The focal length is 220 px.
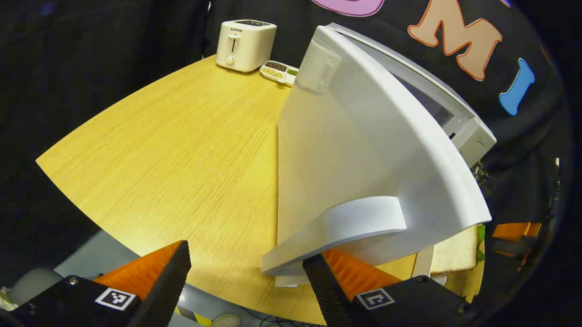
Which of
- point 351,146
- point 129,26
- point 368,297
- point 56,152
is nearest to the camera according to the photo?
point 368,297

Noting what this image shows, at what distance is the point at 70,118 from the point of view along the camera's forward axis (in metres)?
0.33

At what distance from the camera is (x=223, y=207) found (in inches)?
10.85

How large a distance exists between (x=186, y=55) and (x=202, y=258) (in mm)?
826

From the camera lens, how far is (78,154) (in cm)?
22.7

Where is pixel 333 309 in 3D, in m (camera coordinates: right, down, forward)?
(0.026, 0.081, 0.084)

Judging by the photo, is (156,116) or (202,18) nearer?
(156,116)

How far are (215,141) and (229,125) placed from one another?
0.06 meters

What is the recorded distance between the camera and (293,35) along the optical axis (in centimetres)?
66.0

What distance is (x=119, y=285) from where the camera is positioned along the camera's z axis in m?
0.06

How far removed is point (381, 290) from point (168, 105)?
1.562ft

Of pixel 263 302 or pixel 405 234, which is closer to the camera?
pixel 405 234

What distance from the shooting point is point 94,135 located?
264mm

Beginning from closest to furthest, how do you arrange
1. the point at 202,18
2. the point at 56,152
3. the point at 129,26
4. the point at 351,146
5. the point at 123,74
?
the point at 351,146 < the point at 56,152 < the point at 129,26 < the point at 123,74 < the point at 202,18

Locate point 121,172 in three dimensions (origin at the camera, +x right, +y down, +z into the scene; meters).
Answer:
(-0.244, 0.018, 0.248)

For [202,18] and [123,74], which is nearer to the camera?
[123,74]

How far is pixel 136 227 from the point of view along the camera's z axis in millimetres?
206

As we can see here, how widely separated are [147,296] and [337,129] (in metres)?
0.19

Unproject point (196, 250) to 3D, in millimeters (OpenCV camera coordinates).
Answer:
(-106, 119, 221)

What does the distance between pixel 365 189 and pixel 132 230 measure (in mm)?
256

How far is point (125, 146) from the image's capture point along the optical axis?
0.28 metres

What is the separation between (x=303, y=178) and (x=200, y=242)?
15.0cm

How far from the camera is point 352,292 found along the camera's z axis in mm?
86
